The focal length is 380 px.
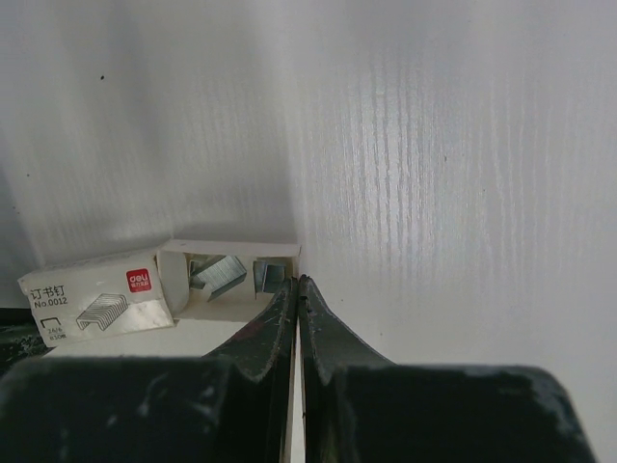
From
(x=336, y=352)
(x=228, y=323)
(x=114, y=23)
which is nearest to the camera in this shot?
(x=336, y=352)

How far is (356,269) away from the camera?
0.163 m

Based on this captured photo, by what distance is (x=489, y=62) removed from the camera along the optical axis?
13.9cm

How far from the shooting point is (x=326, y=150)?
0.147 meters

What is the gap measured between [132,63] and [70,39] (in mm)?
22

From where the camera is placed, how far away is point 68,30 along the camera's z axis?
5.12 inches

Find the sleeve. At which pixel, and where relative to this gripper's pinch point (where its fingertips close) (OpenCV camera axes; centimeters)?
(99,301), offset (-7.6, 0.5, -0.6)

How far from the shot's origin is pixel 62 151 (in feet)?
0.468

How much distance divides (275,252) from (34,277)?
0.304 feet

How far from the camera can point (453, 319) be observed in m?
0.172

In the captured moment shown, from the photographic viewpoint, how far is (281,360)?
0.074 meters

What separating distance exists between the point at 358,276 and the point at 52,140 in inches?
5.19

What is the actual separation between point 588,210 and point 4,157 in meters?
0.236

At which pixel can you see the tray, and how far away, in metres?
(231, 289), 0.151 metres

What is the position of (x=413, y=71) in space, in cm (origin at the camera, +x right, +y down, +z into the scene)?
(3.9, -6.0, 13.9)

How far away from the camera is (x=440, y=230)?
159 mm

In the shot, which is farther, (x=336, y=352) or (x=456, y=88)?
(x=456, y=88)

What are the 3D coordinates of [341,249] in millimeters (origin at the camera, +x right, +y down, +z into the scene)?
(14, 6, 160)

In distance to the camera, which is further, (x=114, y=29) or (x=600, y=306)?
(x=600, y=306)
